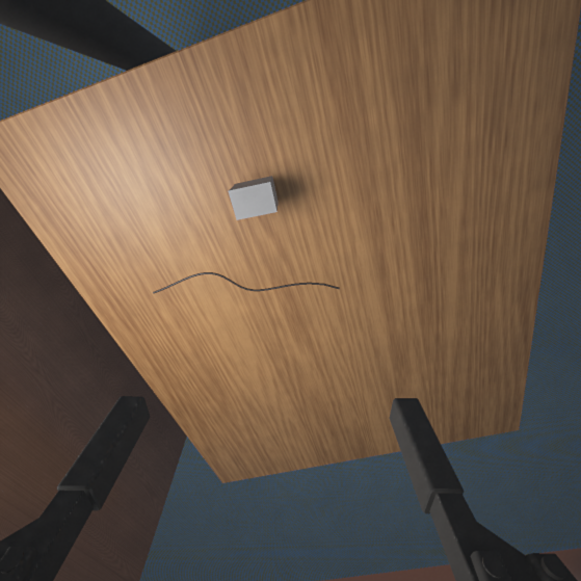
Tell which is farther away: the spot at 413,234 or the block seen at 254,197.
spot at 413,234
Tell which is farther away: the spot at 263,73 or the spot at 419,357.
spot at 419,357
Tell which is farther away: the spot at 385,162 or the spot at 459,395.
spot at 459,395
